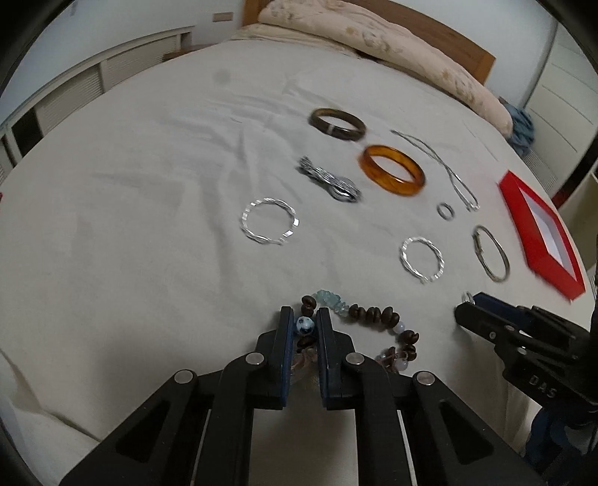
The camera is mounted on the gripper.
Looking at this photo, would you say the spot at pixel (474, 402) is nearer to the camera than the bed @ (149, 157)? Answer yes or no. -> yes
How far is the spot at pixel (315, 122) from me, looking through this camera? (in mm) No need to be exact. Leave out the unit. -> 245
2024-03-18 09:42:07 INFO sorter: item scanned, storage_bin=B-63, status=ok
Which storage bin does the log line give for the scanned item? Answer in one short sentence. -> The storage bin is B-63.
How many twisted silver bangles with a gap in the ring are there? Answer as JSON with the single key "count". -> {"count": 2}
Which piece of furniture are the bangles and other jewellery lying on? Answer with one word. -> Bed
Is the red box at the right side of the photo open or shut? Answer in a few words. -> It is open
